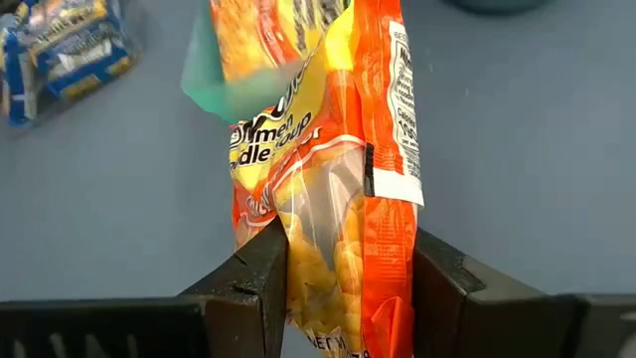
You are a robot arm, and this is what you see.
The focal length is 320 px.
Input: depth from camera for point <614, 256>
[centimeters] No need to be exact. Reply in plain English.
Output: The camera is 15 centimetres from point <614, 256>.
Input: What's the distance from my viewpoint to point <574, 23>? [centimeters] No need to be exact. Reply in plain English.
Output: 22 centimetres, roughly.
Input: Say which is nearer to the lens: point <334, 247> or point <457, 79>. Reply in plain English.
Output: Going with point <334, 247>.
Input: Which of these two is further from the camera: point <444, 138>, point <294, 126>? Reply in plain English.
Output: Point <444, 138>, it's more distant.
